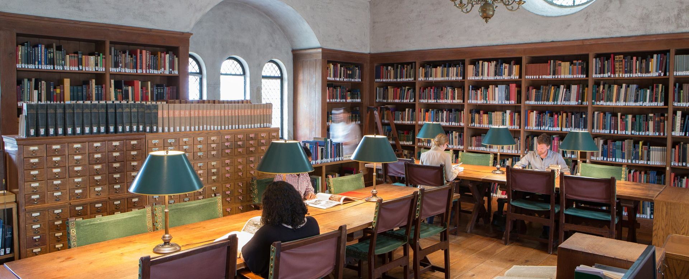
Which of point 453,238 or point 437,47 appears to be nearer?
point 453,238

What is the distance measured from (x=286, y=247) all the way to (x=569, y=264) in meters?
1.43

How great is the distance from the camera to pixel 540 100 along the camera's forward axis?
295 inches

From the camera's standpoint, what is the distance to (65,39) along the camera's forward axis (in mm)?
5699

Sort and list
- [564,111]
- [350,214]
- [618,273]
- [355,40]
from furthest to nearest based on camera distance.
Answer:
1. [355,40]
2. [564,111]
3. [350,214]
4. [618,273]

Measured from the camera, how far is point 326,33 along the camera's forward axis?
8.66 m

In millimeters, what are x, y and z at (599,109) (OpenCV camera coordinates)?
(3657, -430, 7156)

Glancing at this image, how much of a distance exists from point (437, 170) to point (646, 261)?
3715mm

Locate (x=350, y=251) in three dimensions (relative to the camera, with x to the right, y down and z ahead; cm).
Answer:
(5, 87, 388)

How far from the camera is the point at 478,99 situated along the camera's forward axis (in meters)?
8.17

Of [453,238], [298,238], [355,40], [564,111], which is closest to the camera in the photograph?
[298,238]

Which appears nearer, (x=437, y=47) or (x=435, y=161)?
(x=435, y=161)

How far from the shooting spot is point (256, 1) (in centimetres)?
789

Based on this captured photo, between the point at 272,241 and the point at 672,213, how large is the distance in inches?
147

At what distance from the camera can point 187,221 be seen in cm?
377

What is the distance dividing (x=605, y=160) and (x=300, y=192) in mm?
4674

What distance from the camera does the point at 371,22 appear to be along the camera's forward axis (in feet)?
31.2

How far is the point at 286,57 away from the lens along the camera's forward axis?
8.94 metres

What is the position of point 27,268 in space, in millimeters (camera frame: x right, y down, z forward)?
(-1685, 687, 2648)

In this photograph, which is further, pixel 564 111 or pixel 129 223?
pixel 564 111

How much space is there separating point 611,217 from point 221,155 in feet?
13.5

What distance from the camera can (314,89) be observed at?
877cm

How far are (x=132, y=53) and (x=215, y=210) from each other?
314cm
